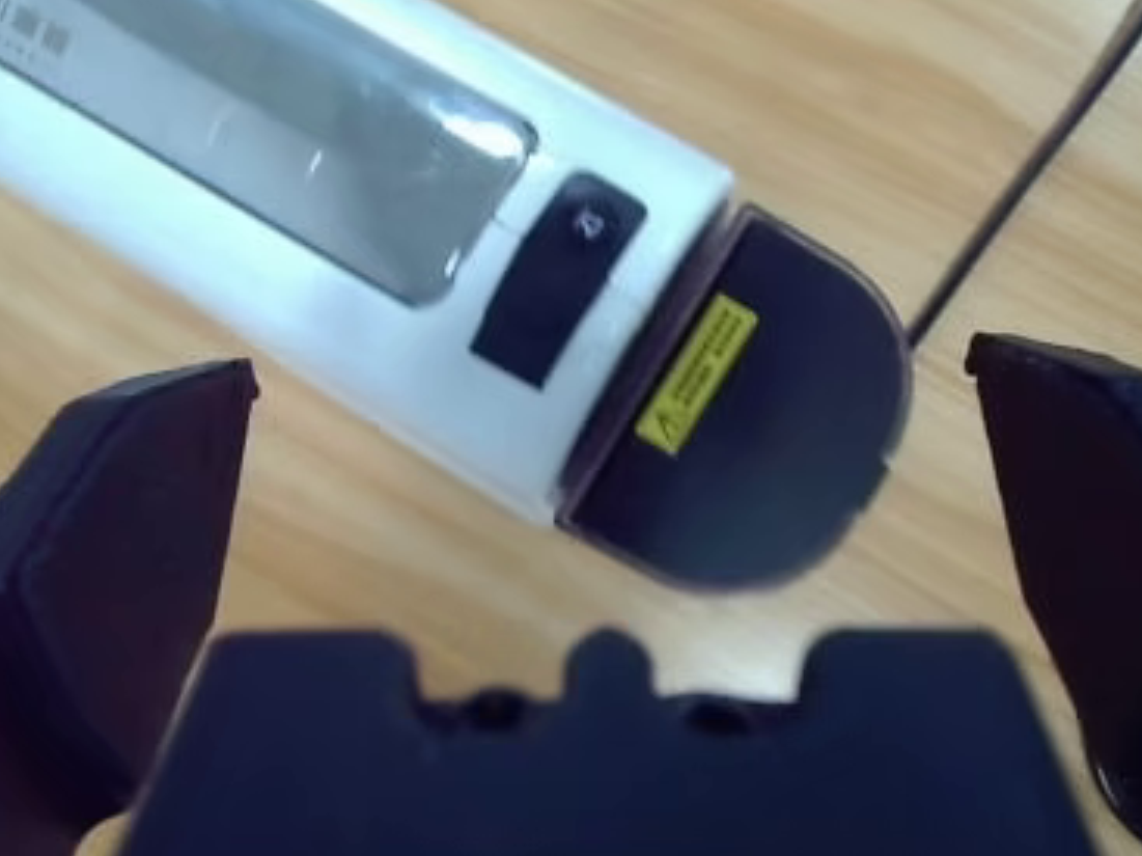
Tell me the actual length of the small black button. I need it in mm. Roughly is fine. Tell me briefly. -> Maybe 48 mm.
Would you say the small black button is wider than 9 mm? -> yes
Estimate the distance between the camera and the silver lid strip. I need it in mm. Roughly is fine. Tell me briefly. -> It's 209 mm away.
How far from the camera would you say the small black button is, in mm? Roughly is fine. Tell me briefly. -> Depth: 204 mm.
